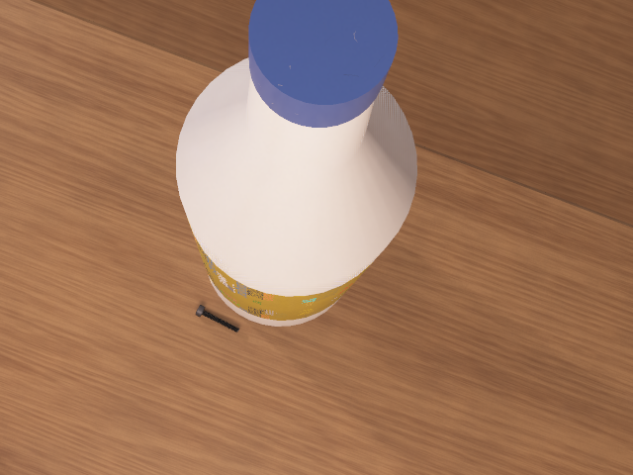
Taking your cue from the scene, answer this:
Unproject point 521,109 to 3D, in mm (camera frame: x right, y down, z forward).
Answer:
(306, -191, 1485)

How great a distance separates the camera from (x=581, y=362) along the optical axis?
497 millimetres

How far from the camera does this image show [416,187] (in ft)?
1.658

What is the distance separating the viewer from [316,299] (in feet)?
1.196

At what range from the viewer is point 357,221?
0.286 metres

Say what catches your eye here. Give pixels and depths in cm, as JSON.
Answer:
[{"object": "bolt", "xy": [216, 319], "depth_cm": 48.5}]

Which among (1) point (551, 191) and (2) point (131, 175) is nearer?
(2) point (131, 175)

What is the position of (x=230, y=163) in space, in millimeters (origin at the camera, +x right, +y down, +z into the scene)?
(-23, -20, 273)

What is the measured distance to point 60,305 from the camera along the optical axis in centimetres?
48.5

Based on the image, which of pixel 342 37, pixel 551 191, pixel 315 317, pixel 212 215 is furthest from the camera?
pixel 551 191

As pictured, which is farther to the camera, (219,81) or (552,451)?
(552,451)

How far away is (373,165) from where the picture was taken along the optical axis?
0.274 metres

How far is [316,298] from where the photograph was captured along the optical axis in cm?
36.1

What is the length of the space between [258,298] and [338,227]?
0.092 meters

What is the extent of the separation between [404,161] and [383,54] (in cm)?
10.2

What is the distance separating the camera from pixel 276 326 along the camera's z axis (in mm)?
487

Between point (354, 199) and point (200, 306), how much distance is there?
0.223 m
